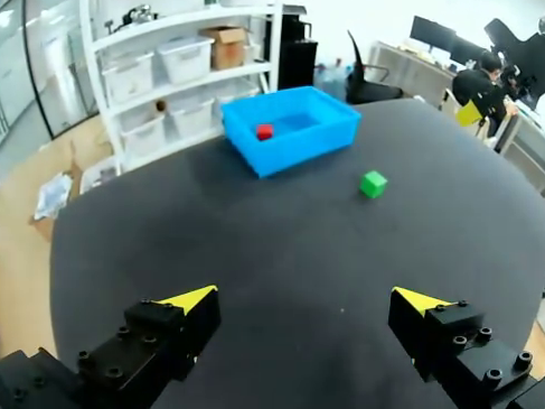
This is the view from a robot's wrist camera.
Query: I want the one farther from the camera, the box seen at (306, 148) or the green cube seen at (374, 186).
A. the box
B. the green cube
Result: A
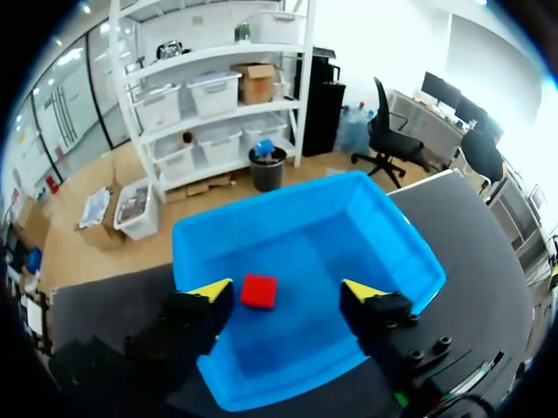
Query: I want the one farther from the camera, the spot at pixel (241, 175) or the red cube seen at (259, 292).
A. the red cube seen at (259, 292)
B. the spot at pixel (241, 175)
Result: B
